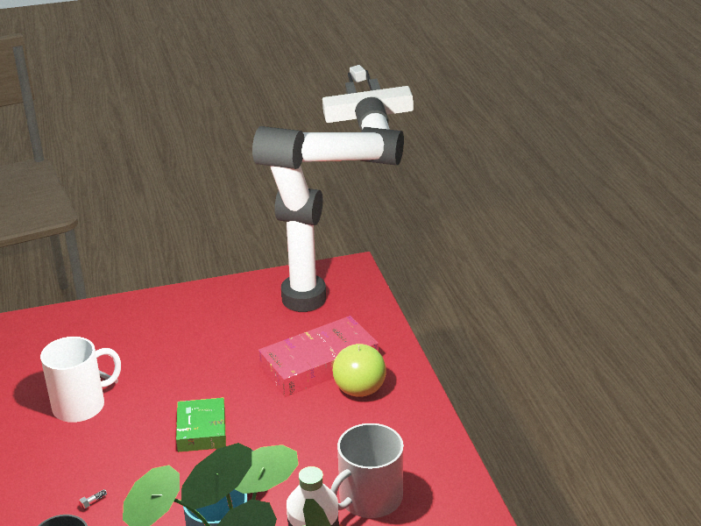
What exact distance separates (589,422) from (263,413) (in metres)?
1.509

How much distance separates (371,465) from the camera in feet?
5.349

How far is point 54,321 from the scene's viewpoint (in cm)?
196.7

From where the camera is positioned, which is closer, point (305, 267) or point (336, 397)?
point (336, 397)

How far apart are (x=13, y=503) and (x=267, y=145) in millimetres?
639

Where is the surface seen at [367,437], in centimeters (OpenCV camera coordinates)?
(2.4, 24.6, 160.0)

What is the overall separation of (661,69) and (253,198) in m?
1.999

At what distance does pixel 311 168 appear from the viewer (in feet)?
13.909

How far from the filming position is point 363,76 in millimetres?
2129

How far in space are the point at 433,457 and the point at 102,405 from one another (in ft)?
1.723

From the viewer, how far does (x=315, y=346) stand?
1832 millimetres

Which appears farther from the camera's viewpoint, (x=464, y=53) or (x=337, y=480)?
(x=464, y=53)

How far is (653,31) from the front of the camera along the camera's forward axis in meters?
5.276

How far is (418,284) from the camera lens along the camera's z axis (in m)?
3.591

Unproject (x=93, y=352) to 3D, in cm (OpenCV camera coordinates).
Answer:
(-39.1, 13.7, 172.1)

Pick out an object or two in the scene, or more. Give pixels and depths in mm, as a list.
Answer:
- box (310, 354): 1815 mm

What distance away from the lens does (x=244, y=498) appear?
1509 millimetres

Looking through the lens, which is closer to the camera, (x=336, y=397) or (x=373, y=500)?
(x=373, y=500)
